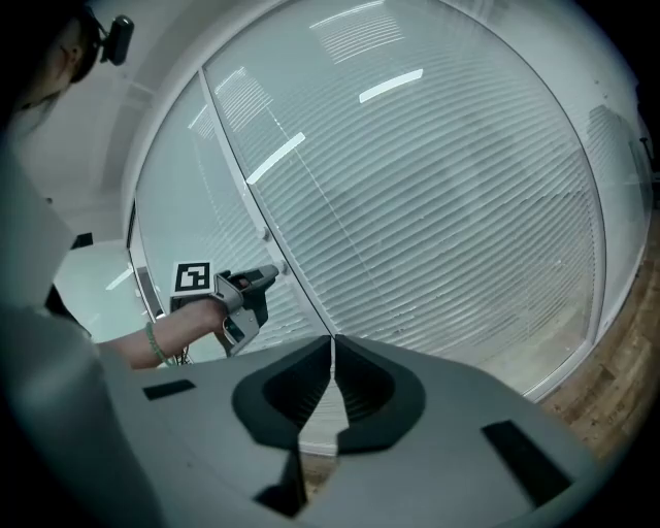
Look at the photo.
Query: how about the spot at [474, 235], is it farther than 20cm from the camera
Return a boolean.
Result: True
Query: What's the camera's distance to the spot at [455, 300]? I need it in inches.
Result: 12.0in
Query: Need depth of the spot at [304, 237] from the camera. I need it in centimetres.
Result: 37.9cm
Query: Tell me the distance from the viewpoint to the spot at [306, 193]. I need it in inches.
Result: 14.1in
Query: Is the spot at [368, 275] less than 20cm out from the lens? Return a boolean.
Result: False
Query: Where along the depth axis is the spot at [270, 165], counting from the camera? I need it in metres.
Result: 0.372m
